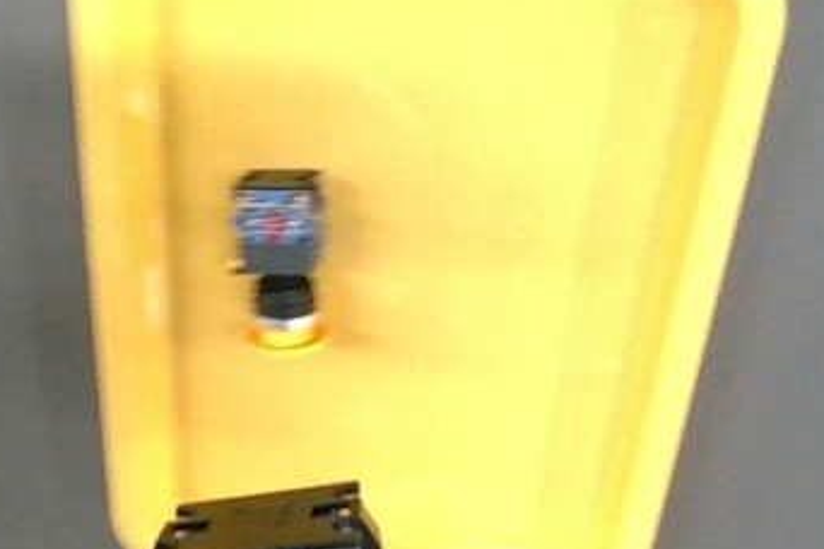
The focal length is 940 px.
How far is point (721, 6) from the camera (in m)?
0.344
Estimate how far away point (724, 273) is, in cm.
40.7
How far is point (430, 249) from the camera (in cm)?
42.1
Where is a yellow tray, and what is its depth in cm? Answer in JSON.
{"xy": [524, 95], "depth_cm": 38.4}
